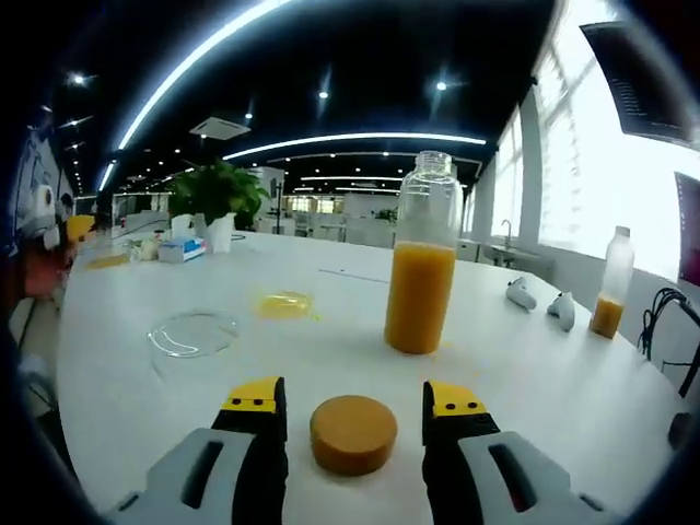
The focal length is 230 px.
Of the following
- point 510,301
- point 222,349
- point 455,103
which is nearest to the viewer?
point 222,349

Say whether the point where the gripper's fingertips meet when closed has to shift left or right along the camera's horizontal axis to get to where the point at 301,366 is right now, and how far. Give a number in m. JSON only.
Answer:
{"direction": "left", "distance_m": 0.066}

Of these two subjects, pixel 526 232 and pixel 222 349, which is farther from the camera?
pixel 526 232

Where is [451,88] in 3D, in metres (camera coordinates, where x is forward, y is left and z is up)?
(2.232, -1.218, 2.460)

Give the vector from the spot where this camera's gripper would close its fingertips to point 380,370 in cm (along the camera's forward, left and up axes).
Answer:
(7.8, -0.7, -4.0)

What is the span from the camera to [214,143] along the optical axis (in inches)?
154.12

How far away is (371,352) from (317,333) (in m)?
0.069

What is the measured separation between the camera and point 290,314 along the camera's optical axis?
11.98 inches

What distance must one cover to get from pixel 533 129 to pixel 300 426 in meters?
2.789

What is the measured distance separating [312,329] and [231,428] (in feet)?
0.709

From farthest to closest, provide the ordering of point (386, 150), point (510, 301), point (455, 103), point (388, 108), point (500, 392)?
point (386, 150) > point (388, 108) > point (455, 103) > point (510, 301) > point (500, 392)

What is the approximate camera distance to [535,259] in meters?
1.292

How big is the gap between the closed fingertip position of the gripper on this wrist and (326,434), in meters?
0.052

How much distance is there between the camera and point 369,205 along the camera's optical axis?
4692 mm

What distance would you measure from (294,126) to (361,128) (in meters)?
1.290

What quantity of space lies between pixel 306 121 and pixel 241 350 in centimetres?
448.8

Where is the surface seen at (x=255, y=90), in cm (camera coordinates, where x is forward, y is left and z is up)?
(244.0, 159.5, 272.2)

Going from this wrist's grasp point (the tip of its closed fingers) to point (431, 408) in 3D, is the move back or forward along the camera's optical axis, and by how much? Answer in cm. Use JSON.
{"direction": "back", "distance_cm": 5.1}

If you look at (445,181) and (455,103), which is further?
(455,103)

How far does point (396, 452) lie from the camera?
11.3 cm

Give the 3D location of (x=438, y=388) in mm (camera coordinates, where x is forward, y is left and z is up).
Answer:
(89, -34, -53)

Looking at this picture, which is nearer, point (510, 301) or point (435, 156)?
point (435, 156)

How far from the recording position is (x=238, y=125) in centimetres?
300.7

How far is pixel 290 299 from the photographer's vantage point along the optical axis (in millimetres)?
357

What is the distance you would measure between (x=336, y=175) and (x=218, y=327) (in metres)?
5.168

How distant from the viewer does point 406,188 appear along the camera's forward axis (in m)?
0.219

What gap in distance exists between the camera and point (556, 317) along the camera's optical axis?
1.138 ft
